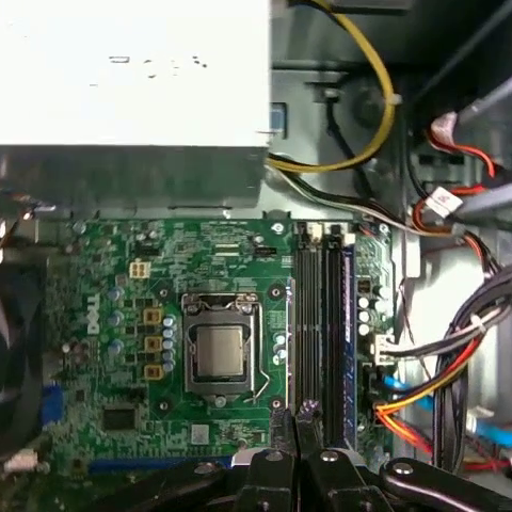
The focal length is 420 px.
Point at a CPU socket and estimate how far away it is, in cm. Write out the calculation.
Location: (222, 322)
Endpoints: (221, 293), (221, 394)
Size in the image = 394 − 293 = 101 px
True size ≈ 6.6 cm
Depth = focal length × true size / size in the image = 420 × 6.6 / 101 = 27.4 cm
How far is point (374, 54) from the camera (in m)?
0.220
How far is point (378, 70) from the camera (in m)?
0.223
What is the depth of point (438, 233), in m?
0.272
